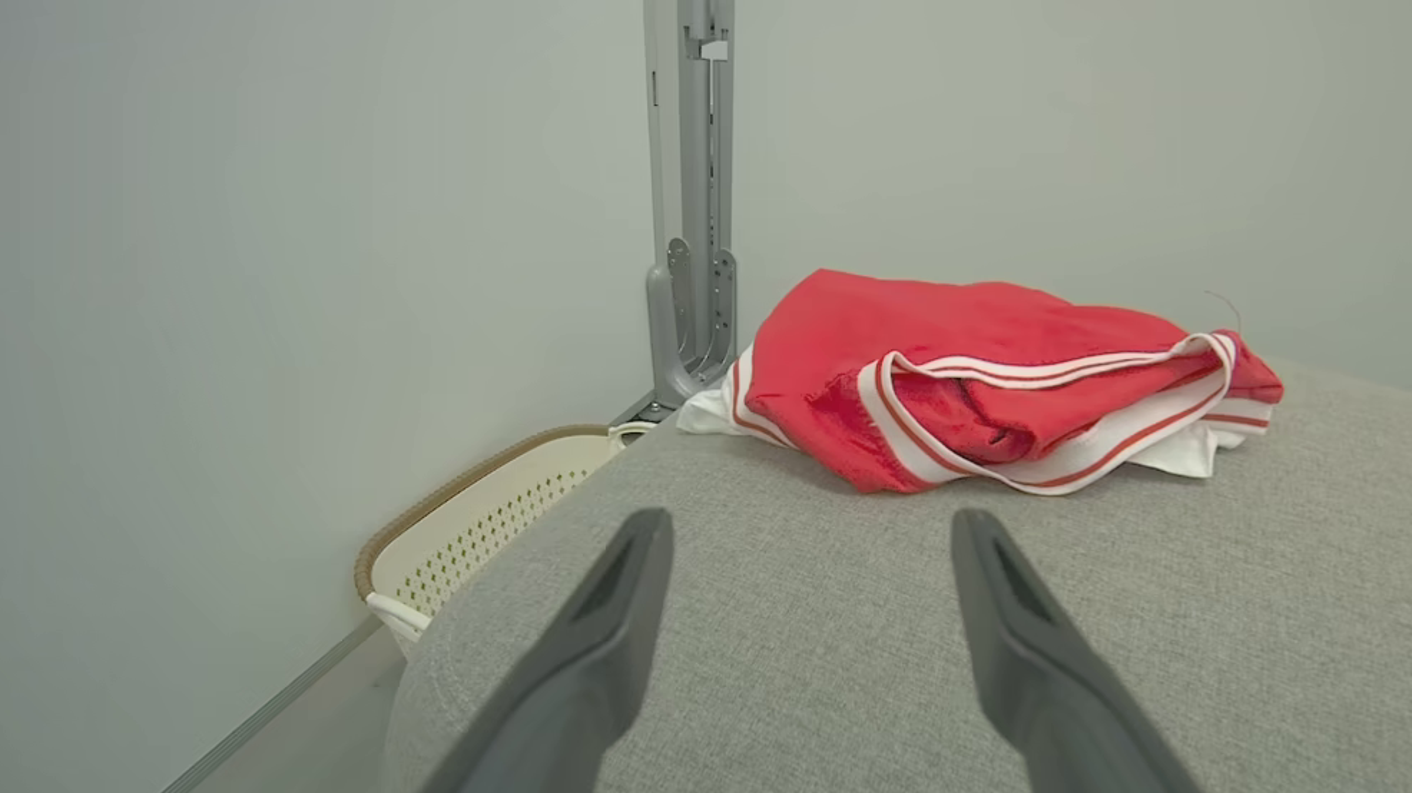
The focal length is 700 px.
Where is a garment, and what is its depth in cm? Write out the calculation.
Location: (932, 384)
Endpoints: (727, 372), (1270, 412)
Size in the image = √((1270 - 727)² + (412 - 372)²) = 544 px
Physical size ≈ 26.4 cm
Depth = focal length · physical size / size in the image = 700 · 26.4 / 544 = 34.0 cm
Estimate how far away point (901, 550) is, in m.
0.285
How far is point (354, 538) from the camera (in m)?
0.573
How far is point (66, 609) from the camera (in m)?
0.389
